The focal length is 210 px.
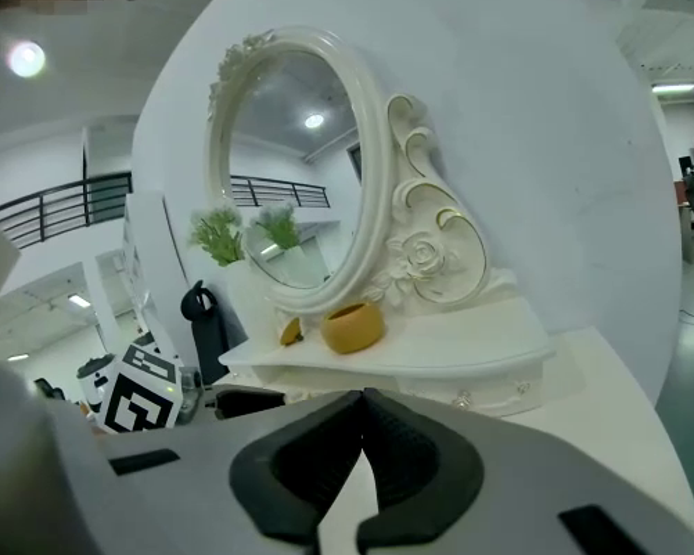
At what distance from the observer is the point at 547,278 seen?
0.22 meters

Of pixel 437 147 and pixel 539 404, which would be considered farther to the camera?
pixel 437 147

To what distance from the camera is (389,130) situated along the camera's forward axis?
252 mm

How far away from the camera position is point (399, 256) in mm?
310

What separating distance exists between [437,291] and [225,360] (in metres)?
0.55

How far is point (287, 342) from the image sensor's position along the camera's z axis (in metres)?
0.43

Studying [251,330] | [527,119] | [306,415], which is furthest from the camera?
[251,330]

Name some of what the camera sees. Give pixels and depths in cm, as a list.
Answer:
- yellow bowl [352,327]: 28.3 cm

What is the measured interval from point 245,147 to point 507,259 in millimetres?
668

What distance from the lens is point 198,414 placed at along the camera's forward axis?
0.15m

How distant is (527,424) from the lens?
0.14 metres

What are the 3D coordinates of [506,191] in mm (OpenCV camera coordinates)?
(219, -124, 232)

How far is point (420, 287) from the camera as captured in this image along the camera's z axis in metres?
0.30

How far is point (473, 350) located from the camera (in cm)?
18.3

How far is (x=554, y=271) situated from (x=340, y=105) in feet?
1.50

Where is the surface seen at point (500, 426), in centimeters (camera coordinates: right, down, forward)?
(5.9, 5.9, 5.8)

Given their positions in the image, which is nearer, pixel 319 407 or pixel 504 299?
pixel 319 407

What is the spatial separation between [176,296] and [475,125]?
152.9 centimetres
